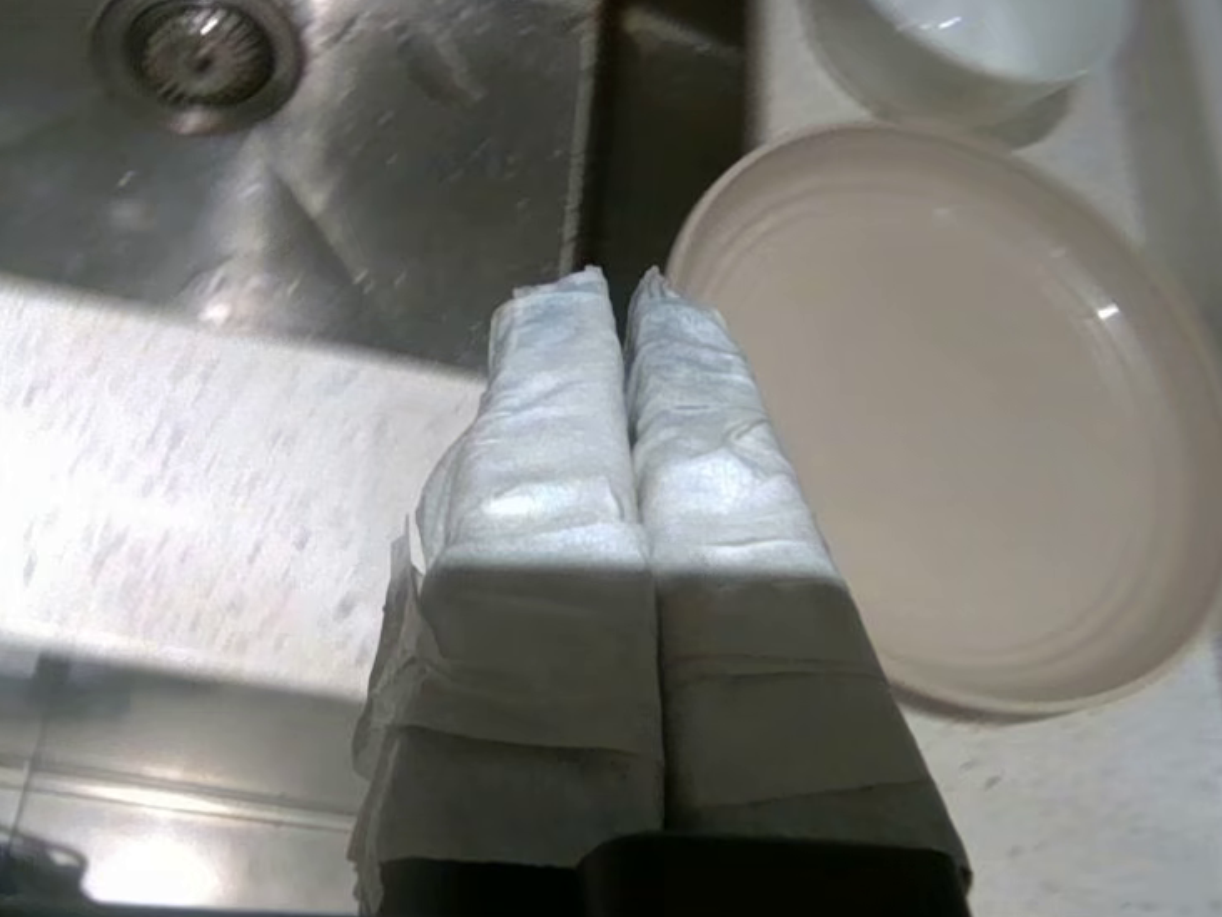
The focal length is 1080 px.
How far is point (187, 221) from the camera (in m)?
0.58
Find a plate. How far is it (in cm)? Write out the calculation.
Location: (964, 411)
Endpoints: (836, 125), (1145, 680)
Span in pixels = sqrt((1145 - 836)^2 + (680 - 125)^2) = 635 px
Actual span ≈ 19.5 cm
Depth = focal length * actual span / span in pixels = 1080 * 19.5 / 635 = 33.2 cm
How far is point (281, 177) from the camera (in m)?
0.60
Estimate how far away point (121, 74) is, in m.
0.61
